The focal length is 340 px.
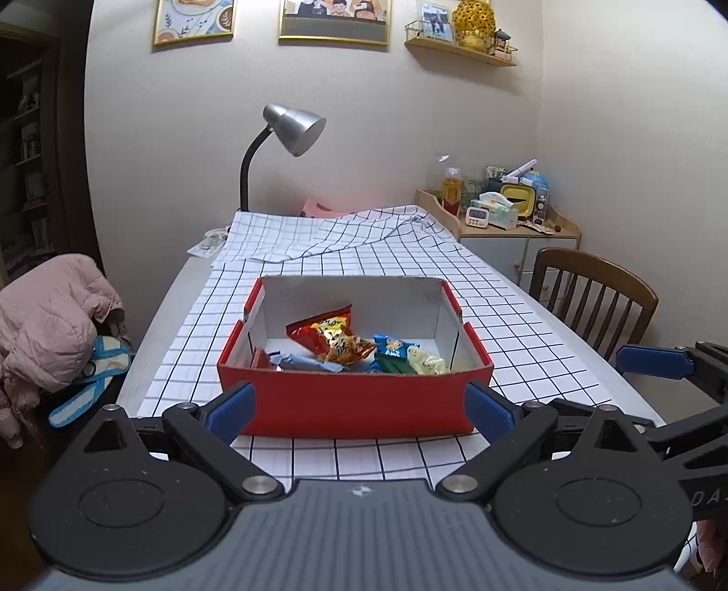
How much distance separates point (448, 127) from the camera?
1.168 metres

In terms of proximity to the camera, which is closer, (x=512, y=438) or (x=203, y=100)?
(x=512, y=438)

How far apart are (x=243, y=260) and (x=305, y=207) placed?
16.81 inches

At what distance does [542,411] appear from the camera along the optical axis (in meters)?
0.088

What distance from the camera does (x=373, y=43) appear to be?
3.114 feet

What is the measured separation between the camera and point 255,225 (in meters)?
0.977

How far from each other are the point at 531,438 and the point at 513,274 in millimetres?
1182

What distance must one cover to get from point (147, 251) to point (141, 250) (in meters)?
0.027

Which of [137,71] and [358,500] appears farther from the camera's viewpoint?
[137,71]

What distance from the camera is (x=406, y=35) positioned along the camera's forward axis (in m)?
0.962

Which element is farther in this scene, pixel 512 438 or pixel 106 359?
pixel 106 359

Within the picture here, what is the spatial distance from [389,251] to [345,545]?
35.10 inches

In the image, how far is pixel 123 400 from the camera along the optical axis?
38.1 centimetres

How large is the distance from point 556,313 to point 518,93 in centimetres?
94.0

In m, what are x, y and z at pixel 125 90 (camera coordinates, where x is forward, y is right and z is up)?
(0.801, -0.823, 0.745)

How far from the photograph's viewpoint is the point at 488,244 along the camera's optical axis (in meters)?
1.051

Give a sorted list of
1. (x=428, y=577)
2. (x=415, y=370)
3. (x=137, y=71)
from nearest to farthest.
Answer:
1. (x=428, y=577)
2. (x=415, y=370)
3. (x=137, y=71)

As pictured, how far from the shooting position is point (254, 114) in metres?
0.990

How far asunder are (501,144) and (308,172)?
811 mm

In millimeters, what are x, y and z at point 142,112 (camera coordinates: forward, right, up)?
(866, -758, 660)

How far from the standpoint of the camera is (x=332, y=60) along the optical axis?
0.963 meters

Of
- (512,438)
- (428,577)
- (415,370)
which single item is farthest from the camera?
(415,370)

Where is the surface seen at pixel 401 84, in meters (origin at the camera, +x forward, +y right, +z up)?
(1.055, 0.148, 0.797)
